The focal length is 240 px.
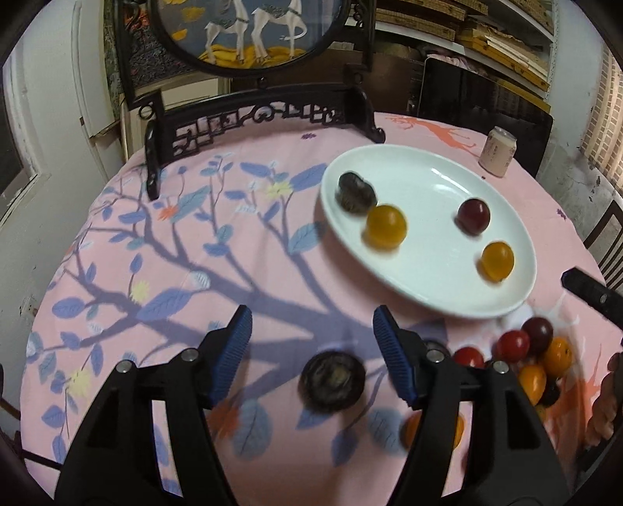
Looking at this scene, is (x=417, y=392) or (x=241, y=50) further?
(x=241, y=50)

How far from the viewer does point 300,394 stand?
0.134m

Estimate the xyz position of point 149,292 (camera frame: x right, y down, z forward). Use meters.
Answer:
(-0.146, 0.041, 0.178)

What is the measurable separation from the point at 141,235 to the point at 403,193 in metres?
0.314

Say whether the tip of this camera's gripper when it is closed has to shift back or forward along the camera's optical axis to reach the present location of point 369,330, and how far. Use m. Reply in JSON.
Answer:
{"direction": "forward", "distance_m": 0.035}

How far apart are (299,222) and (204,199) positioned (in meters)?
0.122

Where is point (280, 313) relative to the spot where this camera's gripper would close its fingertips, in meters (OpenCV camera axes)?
(-0.023, 0.015, 0.043)

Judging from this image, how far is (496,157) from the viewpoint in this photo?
33.2 cm

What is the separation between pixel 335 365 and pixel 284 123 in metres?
0.424

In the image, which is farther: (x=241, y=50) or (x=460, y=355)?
(x=241, y=50)

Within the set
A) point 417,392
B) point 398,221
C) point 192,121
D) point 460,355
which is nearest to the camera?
point 417,392

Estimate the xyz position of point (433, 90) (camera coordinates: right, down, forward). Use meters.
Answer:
(0.557, -0.710, 0.815)

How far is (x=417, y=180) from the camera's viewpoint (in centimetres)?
29.0

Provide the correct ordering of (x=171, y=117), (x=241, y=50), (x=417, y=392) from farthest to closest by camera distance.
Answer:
1. (x=171, y=117)
2. (x=241, y=50)
3. (x=417, y=392)

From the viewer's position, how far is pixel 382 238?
19.6cm

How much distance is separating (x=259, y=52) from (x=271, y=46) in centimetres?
2.1

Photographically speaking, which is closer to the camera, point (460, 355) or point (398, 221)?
point (460, 355)

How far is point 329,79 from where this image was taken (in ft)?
2.882

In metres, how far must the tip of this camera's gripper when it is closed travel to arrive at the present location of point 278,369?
0.054

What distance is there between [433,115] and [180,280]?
47.59 inches

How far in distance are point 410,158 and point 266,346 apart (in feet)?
0.967

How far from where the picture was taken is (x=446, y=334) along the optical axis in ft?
0.531

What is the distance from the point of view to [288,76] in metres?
0.866

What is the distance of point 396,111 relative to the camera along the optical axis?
0.965m

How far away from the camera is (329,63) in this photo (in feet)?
2.705

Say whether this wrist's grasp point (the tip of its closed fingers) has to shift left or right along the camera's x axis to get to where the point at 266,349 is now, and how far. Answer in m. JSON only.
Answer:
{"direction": "left", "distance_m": 0.030}

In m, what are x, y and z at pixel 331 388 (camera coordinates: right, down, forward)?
(0.012, 0.083, 0.122)
